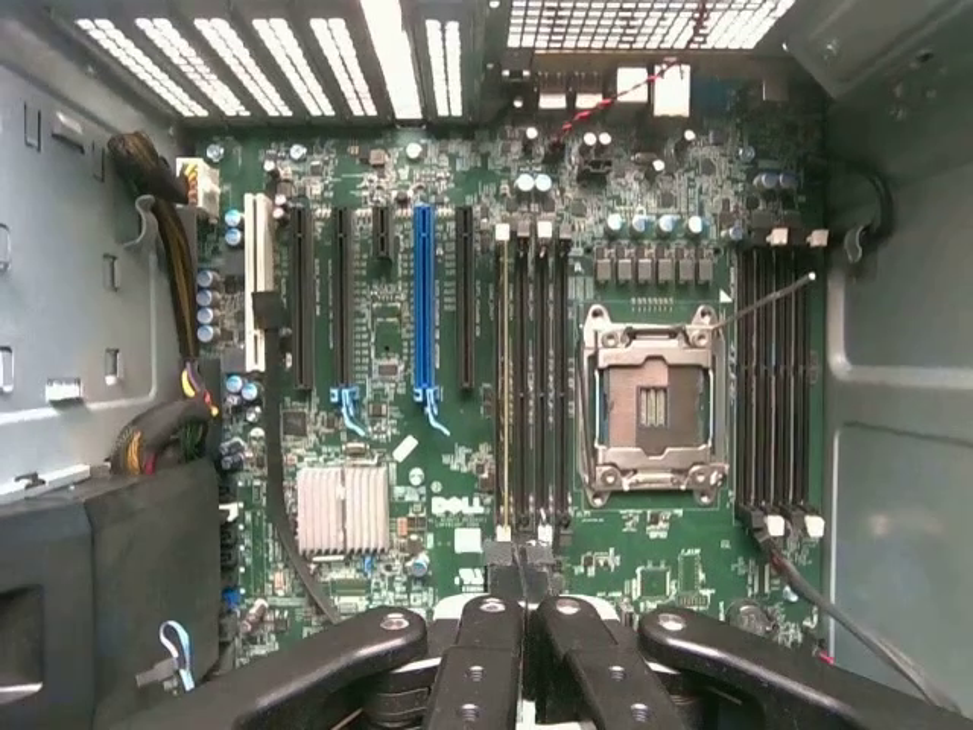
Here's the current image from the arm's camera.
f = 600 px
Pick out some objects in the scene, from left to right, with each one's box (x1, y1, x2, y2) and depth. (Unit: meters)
- black cable bundle: [108, 132, 198, 359]; 0.234 m
- green computer motherboard: [198, 82, 824, 662]; 0.307 m
- black cable: [252, 292, 341, 624]; 0.285 m
- black memory slot: [289, 204, 316, 391]; 0.296 m
- black memory slot: [331, 207, 353, 386]; 0.297 m
- blue expansion slot: [414, 204, 448, 435]; 0.299 m
- black memory slot: [455, 205, 476, 392]; 0.300 m
- black memory slot: [494, 242, 509, 525]; 0.282 m
- black memory slot: [511, 219, 534, 529]; 0.305 m
- black memory slot: [534, 242, 552, 520]; 0.306 m
- red wire: [556, 0, 708, 143]; 0.259 m
- silver cpu socket: [576, 304, 728, 506]; 0.307 m
- black memory slot: [734, 251, 754, 506]; 0.307 m
- black memory slot: [751, 251, 772, 505]; 0.307 m
- black memory slot: [765, 249, 781, 503]; 0.307 m
- black cable: [769, 548, 961, 713]; 0.232 m
- black memory slot: [780, 256, 797, 505]; 0.309 m
- black memory slot: [794, 287, 810, 503]; 0.308 m

